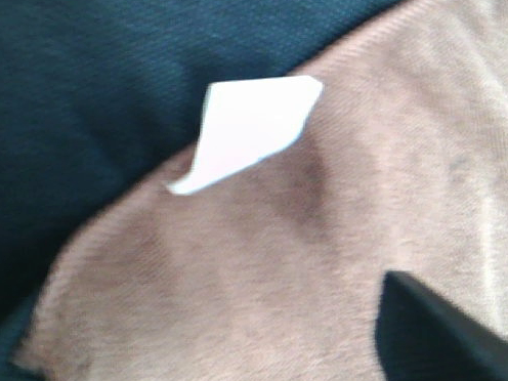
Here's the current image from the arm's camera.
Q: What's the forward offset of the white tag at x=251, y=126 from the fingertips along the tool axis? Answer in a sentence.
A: Counting only the direction the gripper points, the white tag at x=251, y=126 is ahead of the jaw tips by 1.5cm.
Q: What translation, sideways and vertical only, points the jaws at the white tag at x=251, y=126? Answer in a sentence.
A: The alignment correction needed for the white tag at x=251, y=126 in the end effector's frame is 0.7cm to the right and 4.1cm up.
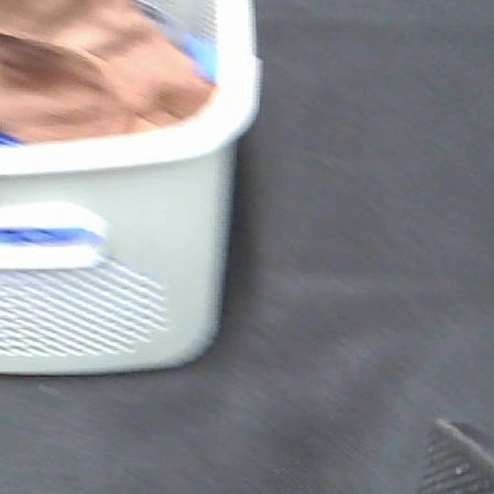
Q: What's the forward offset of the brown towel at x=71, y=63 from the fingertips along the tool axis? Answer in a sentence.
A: Counting only the direction the gripper points, the brown towel at x=71, y=63 is ahead of the jaw tips by 39.5cm.
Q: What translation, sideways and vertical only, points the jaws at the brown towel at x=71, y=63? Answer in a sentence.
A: The alignment correction needed for the brown towel at x=71, y=63 in the end effector's frame is 7.2cm to the left and 5.0cm up.
